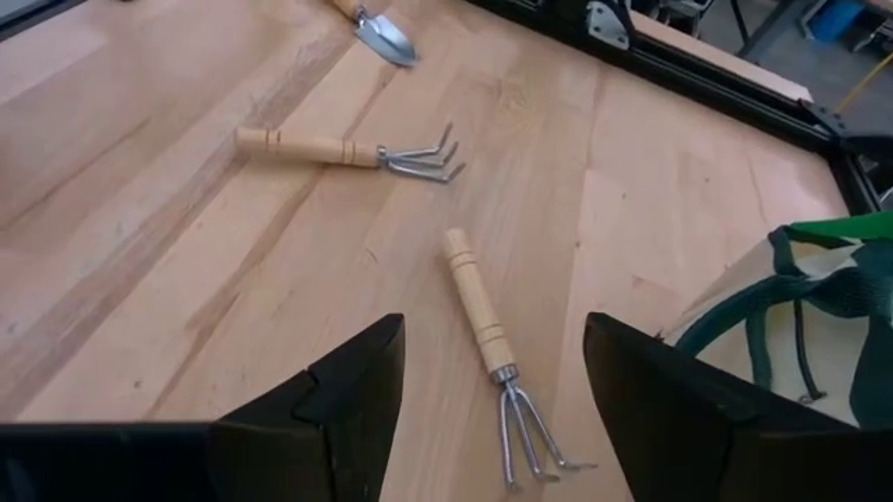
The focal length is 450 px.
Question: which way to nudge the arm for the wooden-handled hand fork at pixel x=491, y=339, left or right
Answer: right

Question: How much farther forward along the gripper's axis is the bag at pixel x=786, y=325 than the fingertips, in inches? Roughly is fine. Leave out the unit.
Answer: 3

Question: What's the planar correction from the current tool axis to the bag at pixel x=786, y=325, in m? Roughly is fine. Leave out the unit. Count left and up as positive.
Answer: -0.13, -0.04

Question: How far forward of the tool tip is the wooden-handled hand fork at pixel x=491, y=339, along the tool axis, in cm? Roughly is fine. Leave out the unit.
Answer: 13

